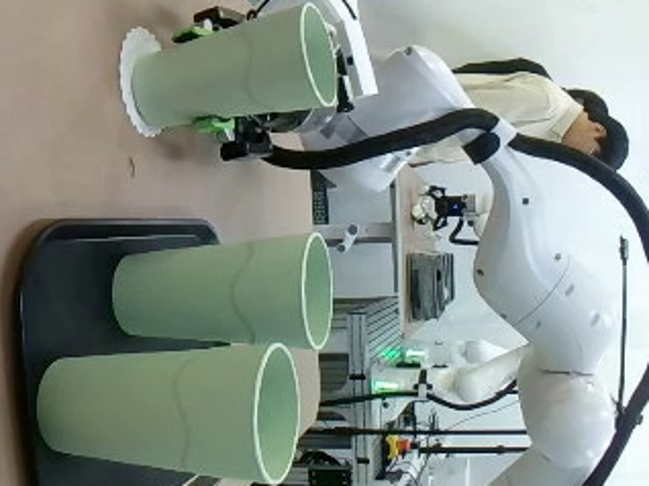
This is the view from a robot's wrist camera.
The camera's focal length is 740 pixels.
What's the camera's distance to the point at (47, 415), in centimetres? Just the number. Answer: 44.0
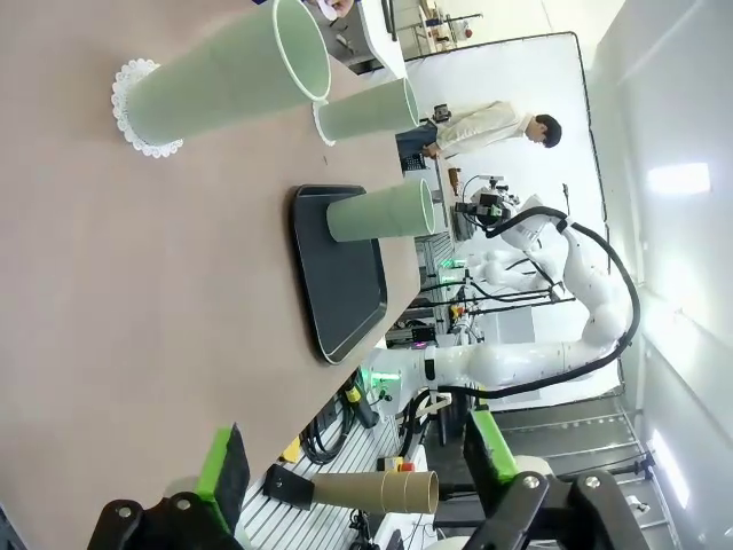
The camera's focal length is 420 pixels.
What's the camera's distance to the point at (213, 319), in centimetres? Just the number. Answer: 38.2
